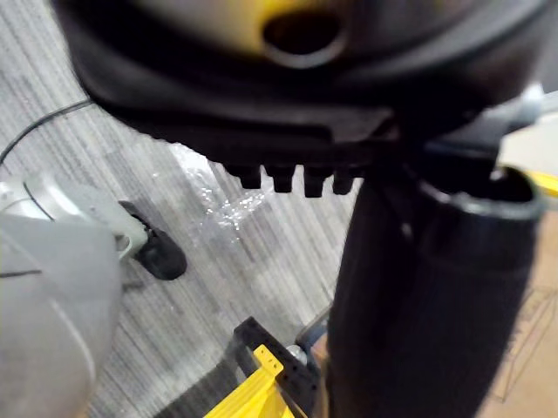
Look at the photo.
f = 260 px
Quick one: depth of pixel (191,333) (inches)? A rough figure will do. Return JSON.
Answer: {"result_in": 24}
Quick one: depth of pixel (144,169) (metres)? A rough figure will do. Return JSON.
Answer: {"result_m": 0.54}
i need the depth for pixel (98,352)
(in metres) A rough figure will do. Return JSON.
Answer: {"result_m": 0.15}
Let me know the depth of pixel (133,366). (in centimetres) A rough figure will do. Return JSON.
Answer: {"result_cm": 55}
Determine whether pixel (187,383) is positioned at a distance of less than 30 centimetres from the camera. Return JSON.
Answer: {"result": false}
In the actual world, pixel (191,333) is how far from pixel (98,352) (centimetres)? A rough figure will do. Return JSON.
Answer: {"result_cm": 50}
